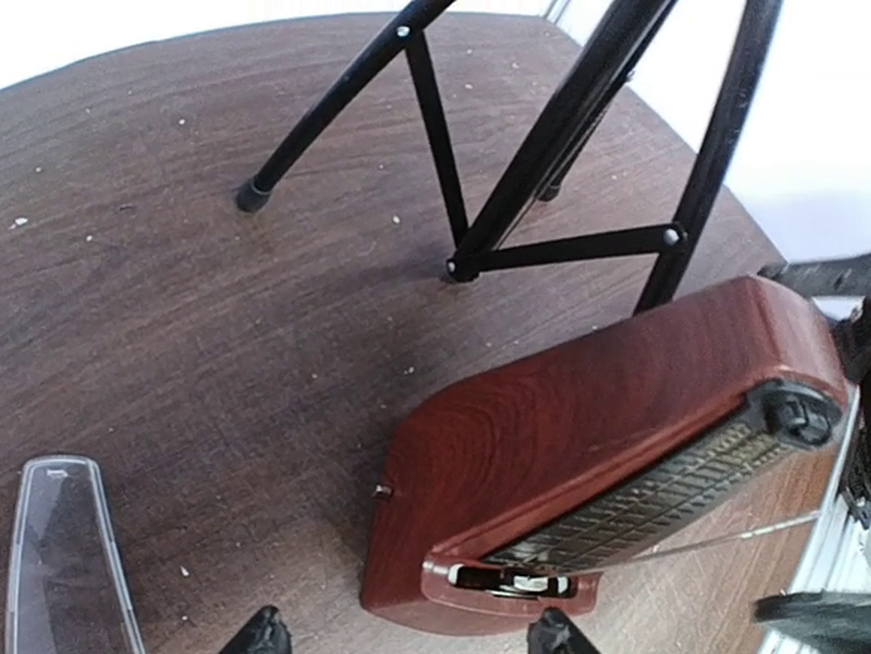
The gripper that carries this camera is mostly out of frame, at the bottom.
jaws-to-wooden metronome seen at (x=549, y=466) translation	3.7 cm to the right / 1.1 cm up / 4.4 cm forward
